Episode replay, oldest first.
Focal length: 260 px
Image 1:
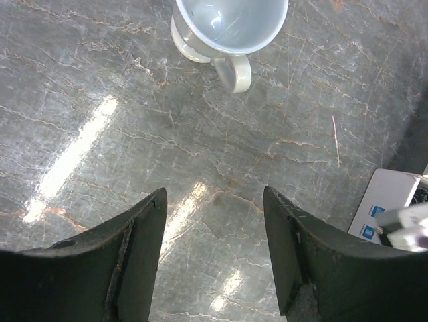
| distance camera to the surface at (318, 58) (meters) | 0.318 |
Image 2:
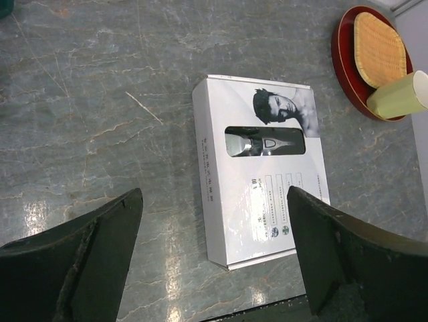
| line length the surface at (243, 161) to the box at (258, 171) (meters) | 0.028 |
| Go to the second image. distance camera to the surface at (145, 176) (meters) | 0.374 |
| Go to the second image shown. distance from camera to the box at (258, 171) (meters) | 0.385 |
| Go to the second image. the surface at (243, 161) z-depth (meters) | 0.376 |
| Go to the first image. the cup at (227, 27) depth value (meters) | 0.252 |
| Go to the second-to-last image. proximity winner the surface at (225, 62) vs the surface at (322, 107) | surface at (225, 62) |
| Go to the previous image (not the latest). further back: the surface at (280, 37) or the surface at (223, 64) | surface at (280, 37) |
